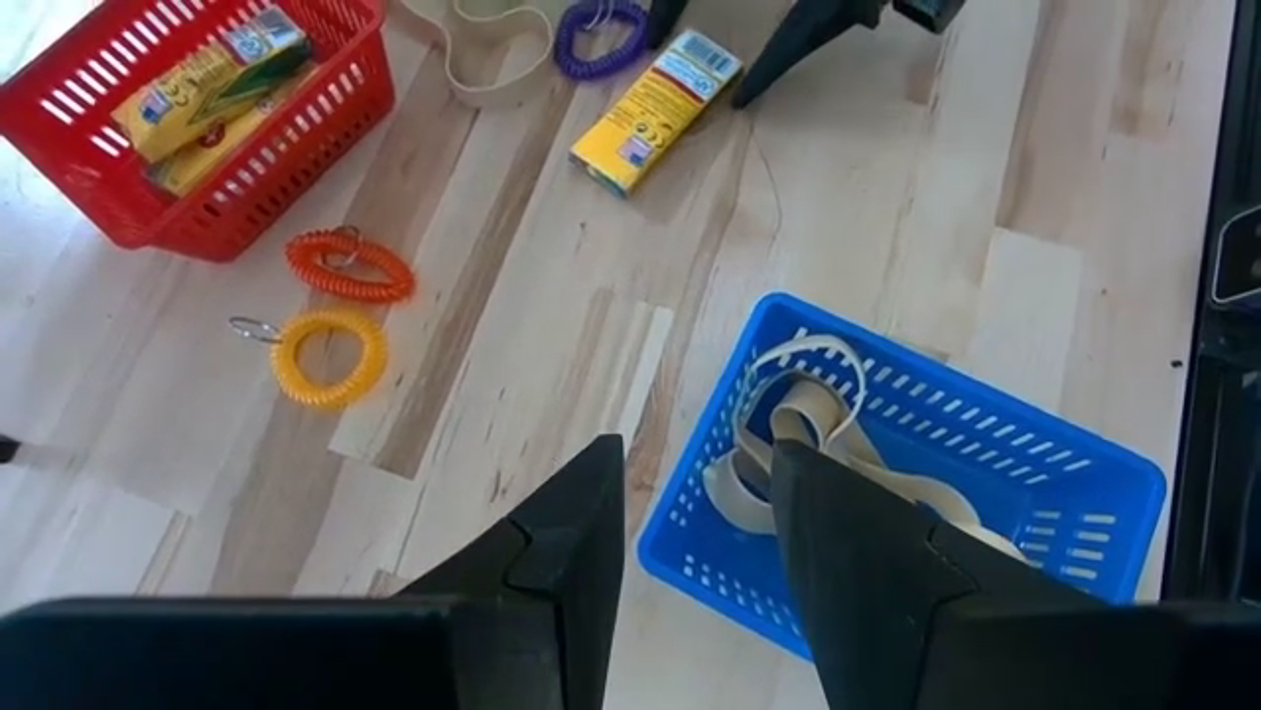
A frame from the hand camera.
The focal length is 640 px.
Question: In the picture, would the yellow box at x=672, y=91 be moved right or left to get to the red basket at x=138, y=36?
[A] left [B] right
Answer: [A]

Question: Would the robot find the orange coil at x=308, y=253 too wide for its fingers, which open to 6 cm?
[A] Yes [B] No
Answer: [B]

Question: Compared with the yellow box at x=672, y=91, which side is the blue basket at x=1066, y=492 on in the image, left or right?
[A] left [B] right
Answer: [B]

